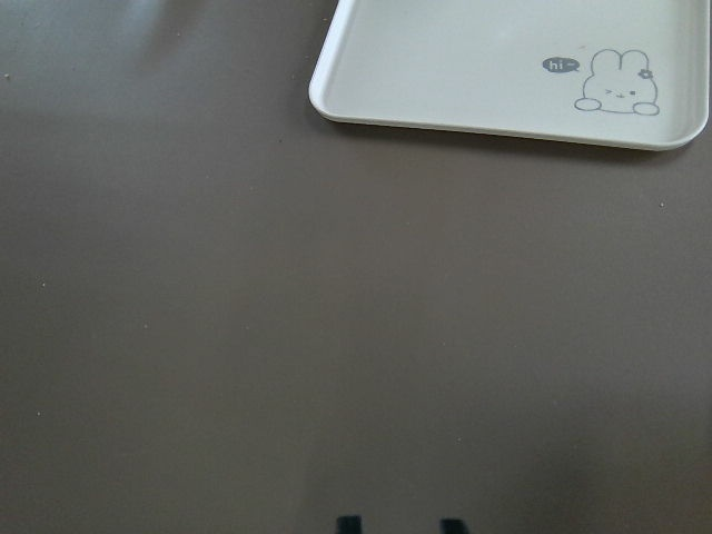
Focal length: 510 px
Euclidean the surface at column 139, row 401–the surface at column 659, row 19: 505 millimetres
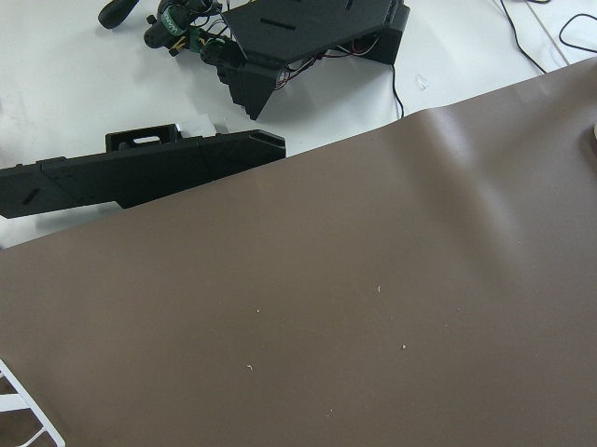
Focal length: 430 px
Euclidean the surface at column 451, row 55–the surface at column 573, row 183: 327 millimetres
